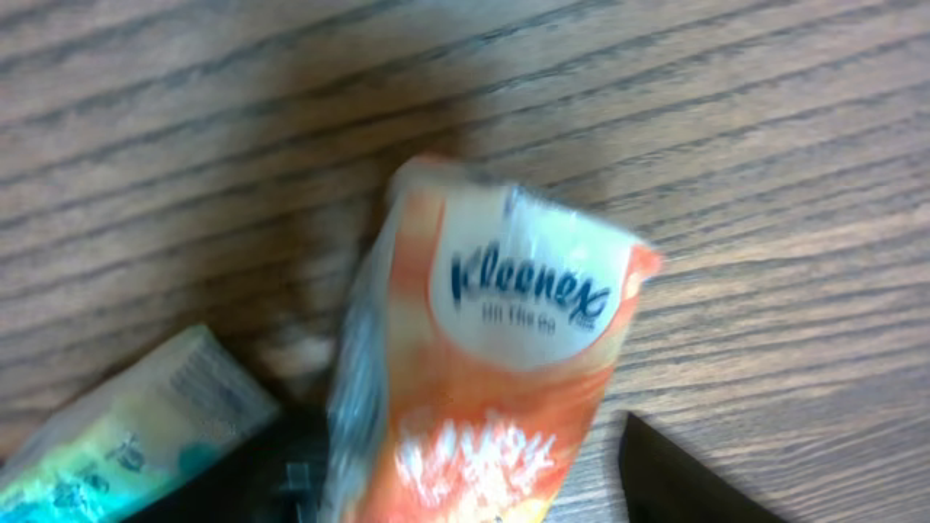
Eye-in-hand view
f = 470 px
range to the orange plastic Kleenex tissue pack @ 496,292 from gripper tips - 36 mm
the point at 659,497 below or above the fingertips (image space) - below
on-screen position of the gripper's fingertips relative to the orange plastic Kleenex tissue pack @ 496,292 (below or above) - below
